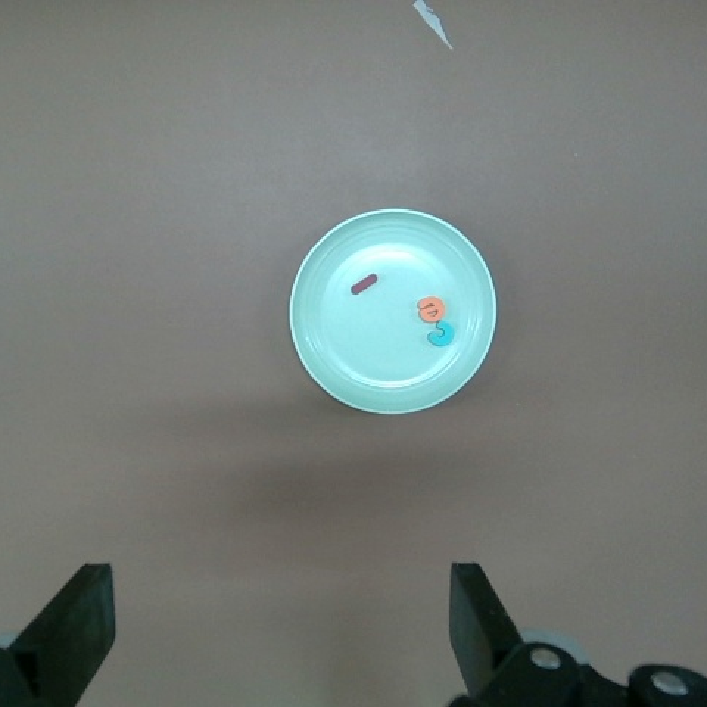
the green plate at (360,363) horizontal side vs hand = Right
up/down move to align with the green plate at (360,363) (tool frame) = Up by 0.023 meters
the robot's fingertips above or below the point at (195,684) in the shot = Above
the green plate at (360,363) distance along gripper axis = 0.413 meters
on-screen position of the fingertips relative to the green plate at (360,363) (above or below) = Below
